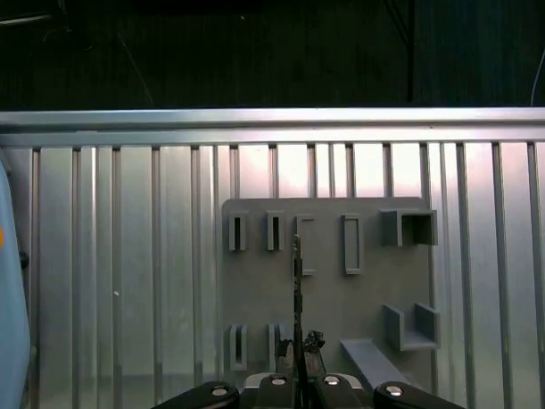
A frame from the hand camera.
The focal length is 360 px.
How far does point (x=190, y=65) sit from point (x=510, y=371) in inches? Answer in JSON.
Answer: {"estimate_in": 45.2}
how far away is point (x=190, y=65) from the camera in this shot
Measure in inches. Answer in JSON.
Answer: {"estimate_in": 45.9}
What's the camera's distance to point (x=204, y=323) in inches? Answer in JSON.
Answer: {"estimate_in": 13.7}
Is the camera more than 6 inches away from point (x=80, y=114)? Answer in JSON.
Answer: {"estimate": true}
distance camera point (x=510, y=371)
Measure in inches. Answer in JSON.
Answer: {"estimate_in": 14.1}
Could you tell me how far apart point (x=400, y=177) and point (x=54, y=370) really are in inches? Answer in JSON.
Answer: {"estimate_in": 15.5}
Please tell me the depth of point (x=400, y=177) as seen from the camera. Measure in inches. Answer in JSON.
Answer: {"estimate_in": 14.4}
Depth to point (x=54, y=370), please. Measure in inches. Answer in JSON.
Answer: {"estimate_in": 13.4}
